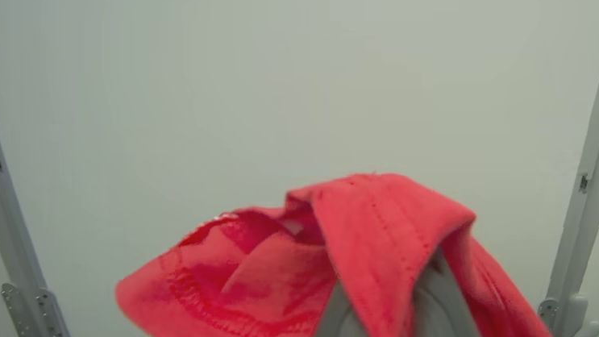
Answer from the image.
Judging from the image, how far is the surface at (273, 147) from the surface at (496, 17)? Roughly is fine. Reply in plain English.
My estimate is 333 millimetres.
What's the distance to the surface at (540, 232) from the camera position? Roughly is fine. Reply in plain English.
Close to 541 millimetres.
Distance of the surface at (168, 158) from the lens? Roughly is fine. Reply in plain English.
Maybe 591 millimetres.
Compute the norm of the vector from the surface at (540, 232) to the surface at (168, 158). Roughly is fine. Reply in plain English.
555 millimetres
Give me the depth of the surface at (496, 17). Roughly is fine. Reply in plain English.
Roughly 456 millimetres.
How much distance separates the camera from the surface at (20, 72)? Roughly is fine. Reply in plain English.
566 millimetres, roughly.
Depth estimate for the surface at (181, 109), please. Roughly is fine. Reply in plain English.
The depth is 564 millimetres.
